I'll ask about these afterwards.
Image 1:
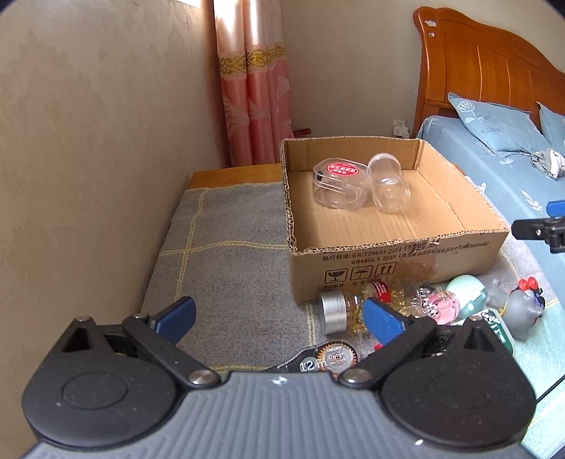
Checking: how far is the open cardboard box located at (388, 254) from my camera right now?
It's roughly 21.6 cm from the lens.
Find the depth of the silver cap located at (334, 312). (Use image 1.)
Looks like 21.3 cm.
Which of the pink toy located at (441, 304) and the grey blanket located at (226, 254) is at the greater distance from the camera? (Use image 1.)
The farther one is the grey blanket.
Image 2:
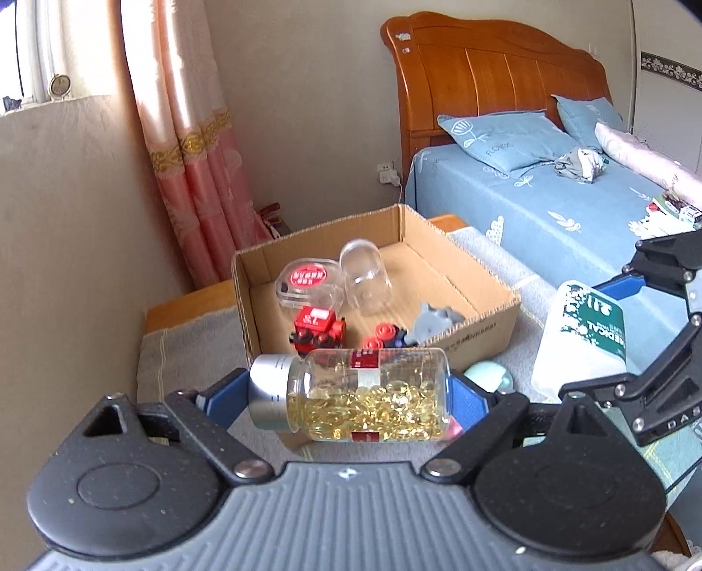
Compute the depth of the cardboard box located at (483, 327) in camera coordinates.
About 27.3 cm.
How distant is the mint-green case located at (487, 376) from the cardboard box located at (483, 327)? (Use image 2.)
approx 5.1 cm
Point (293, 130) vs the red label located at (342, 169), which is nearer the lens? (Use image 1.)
The red label located at (342, 169) is nearer the lens.
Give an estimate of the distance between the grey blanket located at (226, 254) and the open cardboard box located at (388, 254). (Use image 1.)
~18.6 cm
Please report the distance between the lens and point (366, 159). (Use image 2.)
Around 141.8 cm.
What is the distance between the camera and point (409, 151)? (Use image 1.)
About 40.6 cm from the camera.
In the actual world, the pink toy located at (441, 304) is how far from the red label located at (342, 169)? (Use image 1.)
The distance is about 21.4 cm.
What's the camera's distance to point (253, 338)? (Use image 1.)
About 23.7 cm from the camera.
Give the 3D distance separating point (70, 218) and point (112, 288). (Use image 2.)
approx 11.8 cm
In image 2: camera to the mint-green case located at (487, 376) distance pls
About 28.5 cm from the camera.
